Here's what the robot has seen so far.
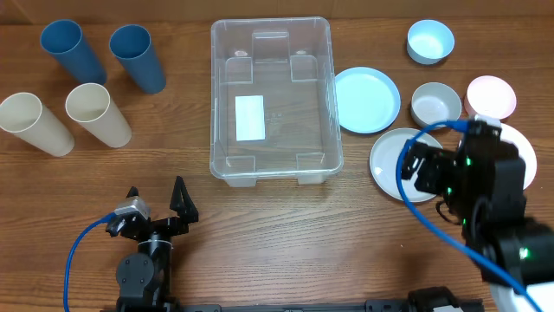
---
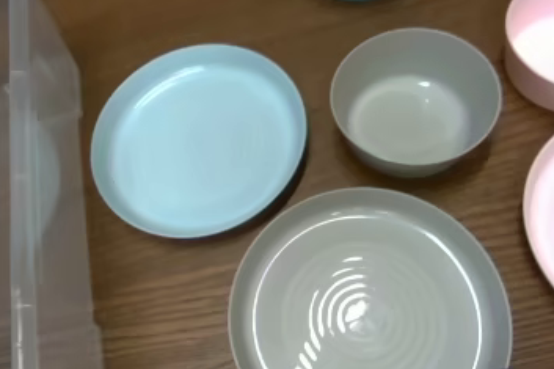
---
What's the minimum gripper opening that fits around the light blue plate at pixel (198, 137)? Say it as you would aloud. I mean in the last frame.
Nineteen centimetres

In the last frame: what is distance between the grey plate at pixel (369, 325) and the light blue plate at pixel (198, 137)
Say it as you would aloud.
Twenty-one centimetres

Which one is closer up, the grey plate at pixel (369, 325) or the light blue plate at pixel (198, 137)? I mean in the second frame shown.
The grey plate

